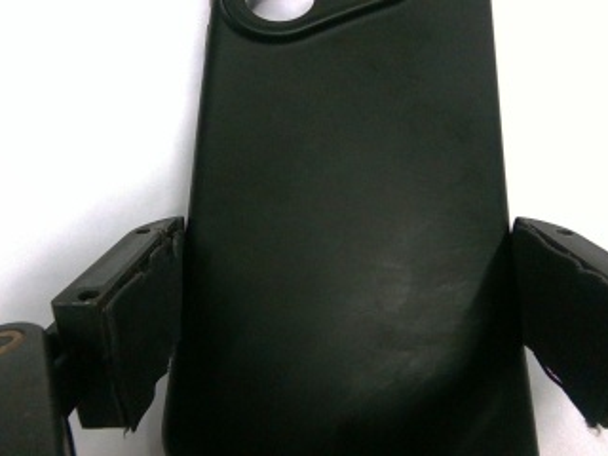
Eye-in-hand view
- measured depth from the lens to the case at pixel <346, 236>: 8.3 cm
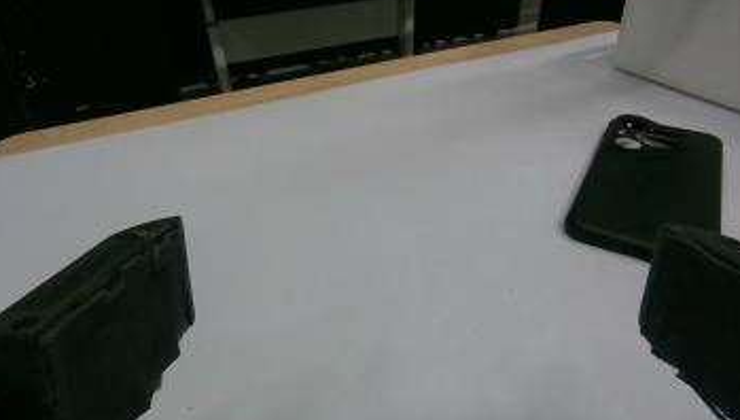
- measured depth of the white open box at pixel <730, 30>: 36.6 cm
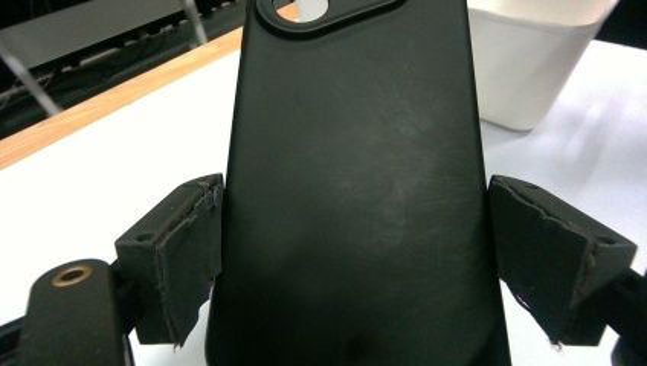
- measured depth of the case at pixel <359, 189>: 8.3 cm
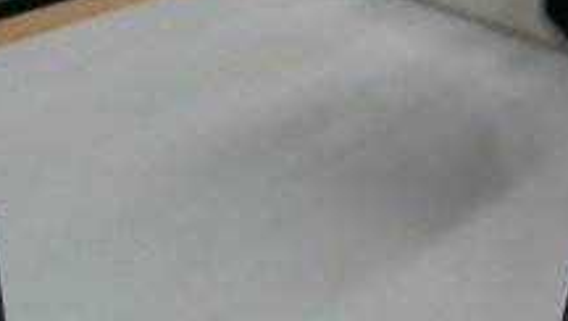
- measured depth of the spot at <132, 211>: 25.5 cm
